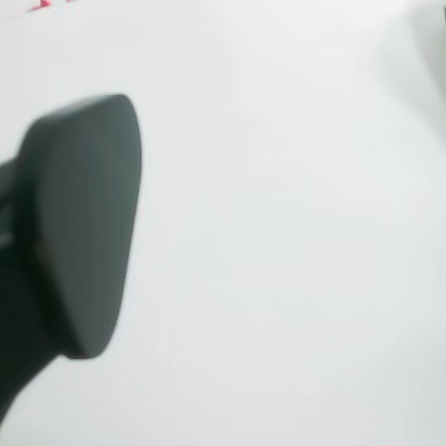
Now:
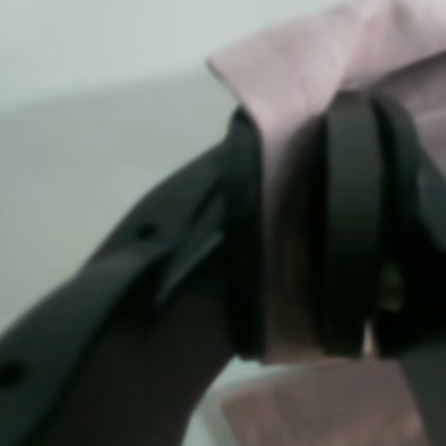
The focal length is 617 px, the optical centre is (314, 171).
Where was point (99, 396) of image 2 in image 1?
on the gripper
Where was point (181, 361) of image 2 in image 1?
on the gripper
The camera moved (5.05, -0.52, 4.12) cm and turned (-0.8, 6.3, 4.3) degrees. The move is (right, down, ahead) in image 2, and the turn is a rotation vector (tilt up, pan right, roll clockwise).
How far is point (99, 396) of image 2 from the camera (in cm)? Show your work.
Same point in image 1: it moves with the camera, so can't triangulate
Estimated depth ≈ 6.6 cm
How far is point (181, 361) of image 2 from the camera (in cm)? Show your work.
Same point in image 1: it moves with the camera, so can't triangulate
Estimated depth ≈ 8.7 cm
